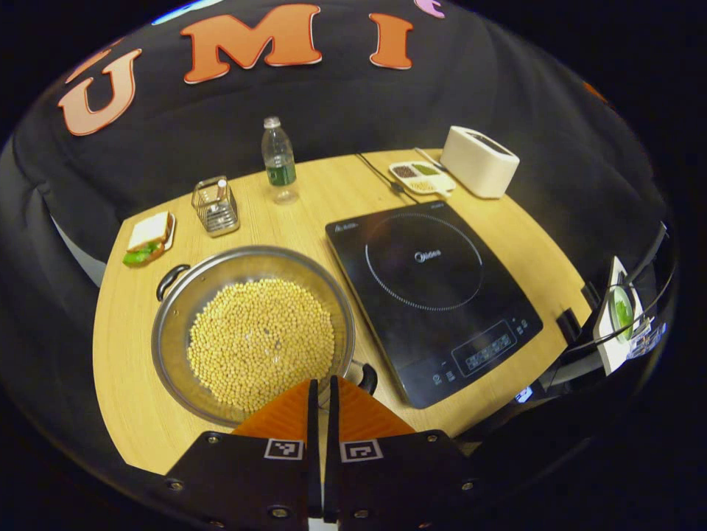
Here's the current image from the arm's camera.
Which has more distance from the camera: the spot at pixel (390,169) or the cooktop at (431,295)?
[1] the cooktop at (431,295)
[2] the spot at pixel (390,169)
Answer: [2]
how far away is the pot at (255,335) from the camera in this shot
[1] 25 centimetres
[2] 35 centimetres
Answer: [1]
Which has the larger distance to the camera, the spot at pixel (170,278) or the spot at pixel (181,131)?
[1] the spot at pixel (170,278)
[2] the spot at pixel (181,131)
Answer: [2]
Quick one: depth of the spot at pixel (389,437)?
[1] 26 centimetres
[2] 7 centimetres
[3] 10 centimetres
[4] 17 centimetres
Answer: [2]
